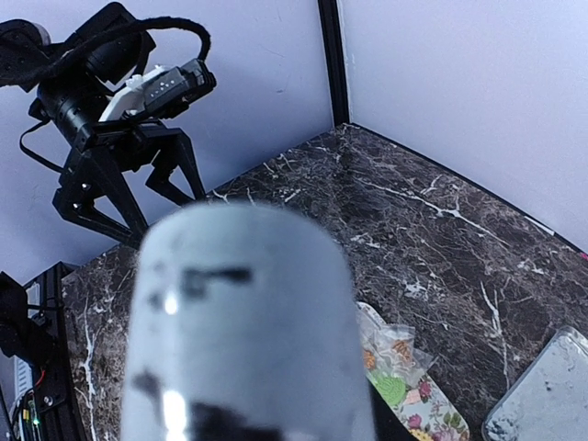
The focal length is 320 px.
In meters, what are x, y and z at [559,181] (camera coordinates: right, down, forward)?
(0.419, -0.061, 0.353)

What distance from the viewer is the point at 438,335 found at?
0.318 metres

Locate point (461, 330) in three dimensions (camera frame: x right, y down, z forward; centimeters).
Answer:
(20.7, 12.8, 31.5)

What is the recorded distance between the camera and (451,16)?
375mm

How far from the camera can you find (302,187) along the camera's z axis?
1.820 feet

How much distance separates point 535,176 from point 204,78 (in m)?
0.494

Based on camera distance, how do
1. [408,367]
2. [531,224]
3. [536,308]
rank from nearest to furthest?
[408,367] < [536,308] < [531,224]

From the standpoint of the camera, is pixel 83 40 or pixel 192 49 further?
pixel 192 49

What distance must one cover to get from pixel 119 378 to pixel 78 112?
0.324 meters

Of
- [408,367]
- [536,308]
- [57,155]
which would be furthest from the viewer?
[57,155]

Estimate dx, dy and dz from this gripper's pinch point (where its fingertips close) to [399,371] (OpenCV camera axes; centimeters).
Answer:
(11.7, 10.3, 19.2)

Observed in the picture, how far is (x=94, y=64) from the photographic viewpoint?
228 millimetres

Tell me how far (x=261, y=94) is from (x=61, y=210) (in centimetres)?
49.7

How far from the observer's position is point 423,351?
12.21 inches

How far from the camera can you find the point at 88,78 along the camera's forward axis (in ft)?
0.778

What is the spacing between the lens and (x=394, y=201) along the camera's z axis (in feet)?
1.609

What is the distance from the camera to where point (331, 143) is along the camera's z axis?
25.59 inches

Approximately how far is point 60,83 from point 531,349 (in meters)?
0.574

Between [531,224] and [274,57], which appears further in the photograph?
[274,57]

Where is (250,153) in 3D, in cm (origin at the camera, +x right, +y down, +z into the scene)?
(-7.5, -14.5, 66.8)

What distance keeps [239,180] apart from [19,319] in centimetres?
45.4

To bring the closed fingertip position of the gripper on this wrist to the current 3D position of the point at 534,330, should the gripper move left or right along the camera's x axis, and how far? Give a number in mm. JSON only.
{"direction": "right", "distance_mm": 304}

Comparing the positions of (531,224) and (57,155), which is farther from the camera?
(57,155)

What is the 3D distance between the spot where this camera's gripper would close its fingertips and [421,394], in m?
0.258

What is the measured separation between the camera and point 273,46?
567 mm

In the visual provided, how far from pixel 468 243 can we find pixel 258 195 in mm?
359

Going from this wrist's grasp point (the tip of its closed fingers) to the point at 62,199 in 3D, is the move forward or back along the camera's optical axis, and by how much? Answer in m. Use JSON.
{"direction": "forward", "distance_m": 0.104}
